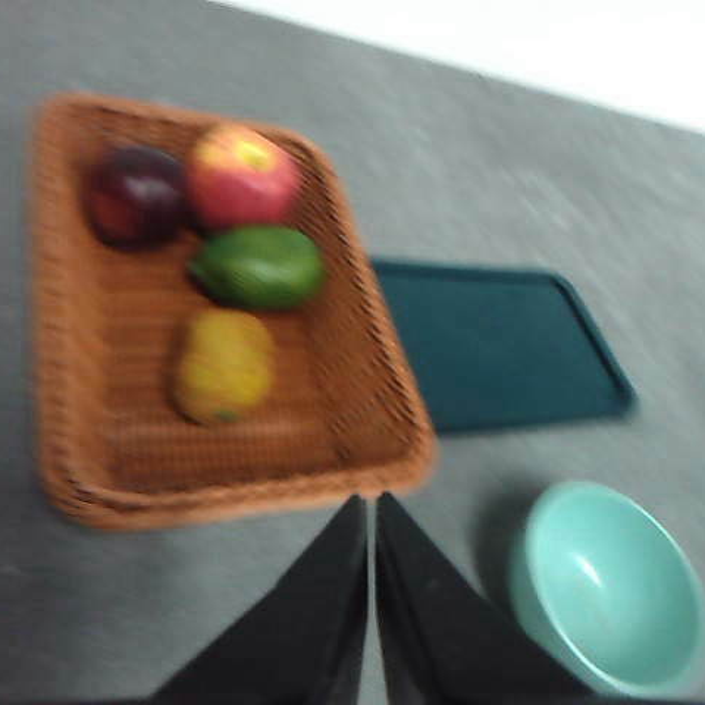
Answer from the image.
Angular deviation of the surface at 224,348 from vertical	82 deg
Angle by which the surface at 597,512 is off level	72 deg
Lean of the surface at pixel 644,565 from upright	20 deg
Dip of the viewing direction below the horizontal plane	46 deg
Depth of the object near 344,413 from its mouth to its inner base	5.3 cm
